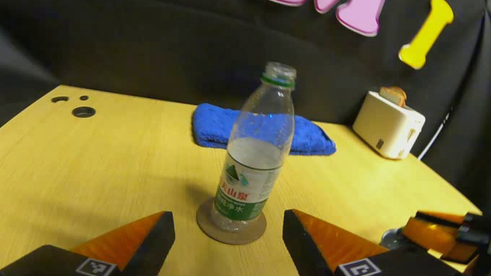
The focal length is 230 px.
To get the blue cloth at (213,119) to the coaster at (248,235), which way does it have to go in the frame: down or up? Down.
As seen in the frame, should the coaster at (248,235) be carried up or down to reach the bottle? Up.
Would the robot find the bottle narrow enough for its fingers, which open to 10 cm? Yes.
